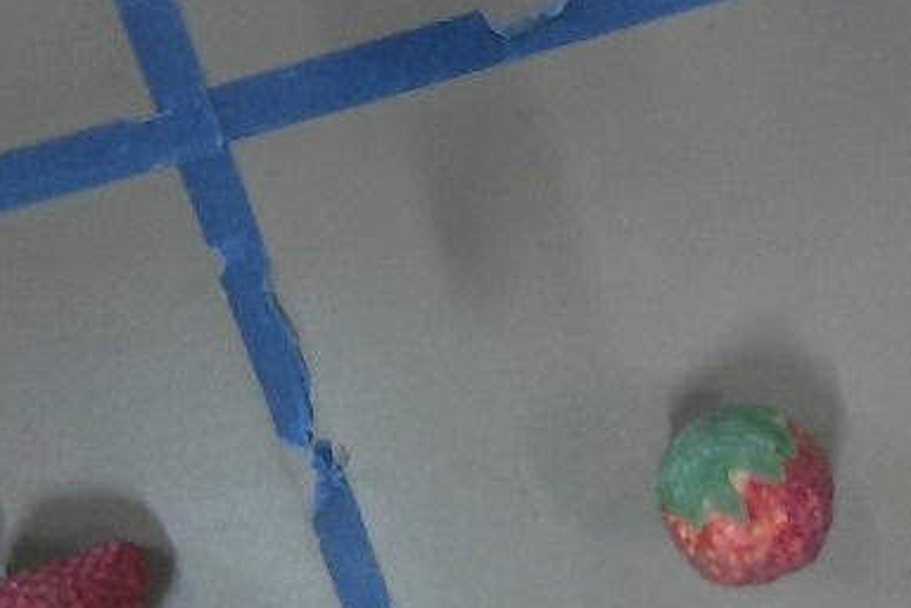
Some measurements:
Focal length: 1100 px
I'm wondering whether the strawberry at (x=746, y=480) is less wide than 0.6 inches.
A) No
B) Yes
Answer: A)
I want to know how far the strawberry at (x=746, y=480) is from the camera.
A) 2 inches
B) 7 inches
C) 3 inches
D) 5 inches
Answer: B)
